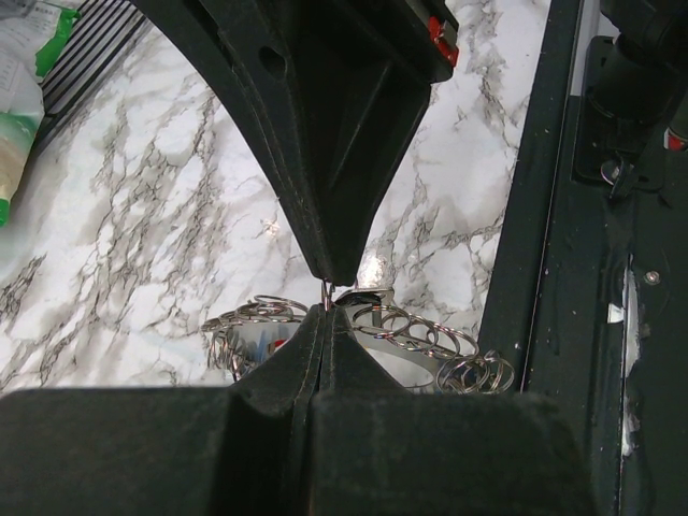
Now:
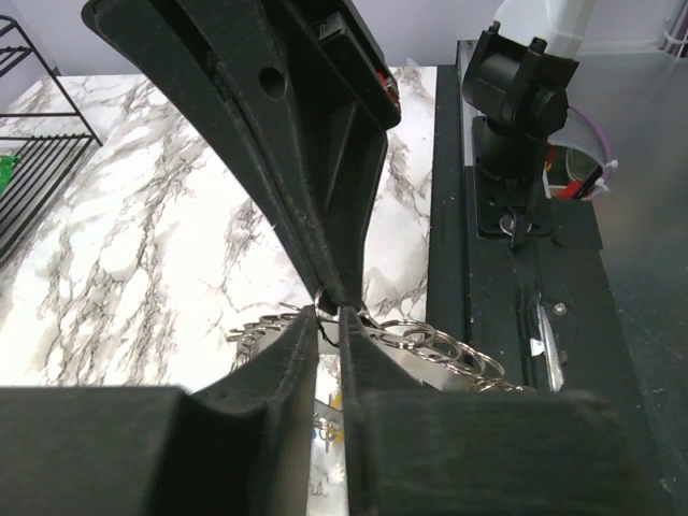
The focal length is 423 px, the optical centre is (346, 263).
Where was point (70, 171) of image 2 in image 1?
[131, 37]
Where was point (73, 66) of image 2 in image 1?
out of view
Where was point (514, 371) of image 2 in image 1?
[583, 334]
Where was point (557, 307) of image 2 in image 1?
[649, 275]
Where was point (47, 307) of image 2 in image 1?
[101, 181]
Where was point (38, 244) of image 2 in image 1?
[95, 113]
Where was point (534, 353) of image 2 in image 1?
[611, 320]
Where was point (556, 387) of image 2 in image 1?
[628, 361]
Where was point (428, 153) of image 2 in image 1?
[529, 73]
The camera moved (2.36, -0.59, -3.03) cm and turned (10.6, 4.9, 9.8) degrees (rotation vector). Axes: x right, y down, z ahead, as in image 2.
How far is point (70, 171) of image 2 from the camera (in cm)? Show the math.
Same point in image 1: (131, 37)
Lens distortion: small
Without the rotation = (131, 37) rotated by (-10.6, -4.9, -9.8) degrees = (72, 161)
Disparity in y = 161 - 171 = -10 px
Pixels from centre = 161 - 263 = -102 px
Depth = (focal length * move down - pixels from centre * move ahead) / disparity = (423 * (-0.59) - (-102) * (-3.03)) / (-10) = (-249.57 - 309.06) / (-10) = -558.63 / (-10) = 55.9 cm
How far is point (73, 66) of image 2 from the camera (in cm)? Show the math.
Same point in image 1: out of view, so can't triangulate
Estimated depth ≈ 78.5 cm
